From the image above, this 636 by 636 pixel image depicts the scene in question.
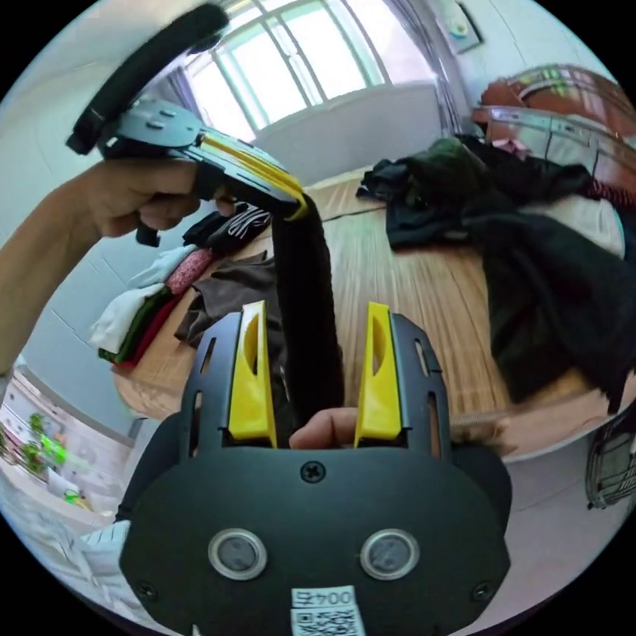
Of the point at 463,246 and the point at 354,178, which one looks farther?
the point at 354,178

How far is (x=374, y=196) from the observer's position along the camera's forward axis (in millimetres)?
863

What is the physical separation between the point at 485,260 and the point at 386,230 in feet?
1.08

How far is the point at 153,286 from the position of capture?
0.86 meters

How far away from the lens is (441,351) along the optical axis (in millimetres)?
339

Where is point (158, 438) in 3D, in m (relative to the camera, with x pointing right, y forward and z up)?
(-0.373, 0.363, -0.287)

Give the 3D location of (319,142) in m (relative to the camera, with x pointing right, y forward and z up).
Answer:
(0.026, 1.971, 2.051)

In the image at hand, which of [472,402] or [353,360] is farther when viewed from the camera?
[353,360]

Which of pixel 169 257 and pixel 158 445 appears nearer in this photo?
pixel 158 445

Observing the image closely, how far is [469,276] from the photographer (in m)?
0.42

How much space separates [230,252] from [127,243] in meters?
1.42

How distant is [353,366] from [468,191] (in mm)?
552

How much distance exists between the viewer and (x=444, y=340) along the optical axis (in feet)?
1.15

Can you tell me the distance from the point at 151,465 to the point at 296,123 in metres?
3.03

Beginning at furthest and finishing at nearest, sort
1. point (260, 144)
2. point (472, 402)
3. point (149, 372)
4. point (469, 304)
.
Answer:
point (260, 144), point (149, 372), point (469, 304), point (472, 402)

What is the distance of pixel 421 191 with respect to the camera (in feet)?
1.86

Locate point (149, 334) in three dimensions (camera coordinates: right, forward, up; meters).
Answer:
(-0.795, 0.810, -0.080)

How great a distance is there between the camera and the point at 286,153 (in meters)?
2.14

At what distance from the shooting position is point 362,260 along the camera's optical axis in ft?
1.97

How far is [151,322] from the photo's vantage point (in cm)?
83.7

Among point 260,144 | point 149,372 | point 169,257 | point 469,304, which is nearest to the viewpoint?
point 469,304

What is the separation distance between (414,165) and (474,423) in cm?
65.1

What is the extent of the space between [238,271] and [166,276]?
20.16 inches
